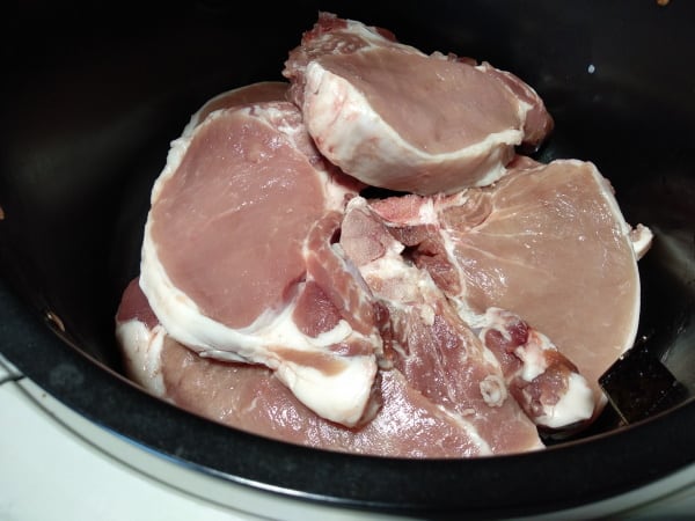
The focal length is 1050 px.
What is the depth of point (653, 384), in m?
0.405
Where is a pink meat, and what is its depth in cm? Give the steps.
Pixel: (279, 405)
Opposite edges: (123, 350), (536, 447)
Size in pixels = sqrt((536 - 123)^2 + (447 - 350)^2) = 424 px
Real size: about 16.6 cm
Depth = focal length * real size / size in pixels = 1050 * 16.6 / 424 = 41.1 cm
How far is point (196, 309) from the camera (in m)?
0.410
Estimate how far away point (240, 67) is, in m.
0.512
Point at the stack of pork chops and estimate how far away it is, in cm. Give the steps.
Pixel: (389, 268)
Opposite edges: (148, 235), (635, 286)
Size in pixels = sqrt((635 - 148)^2 + (286 - 235)^2) = 490 px
Real size: about 19.9 cm
Depth = focal length * real size / size in pixels = 1050 * 19.9 / 490 = 42.6 cm
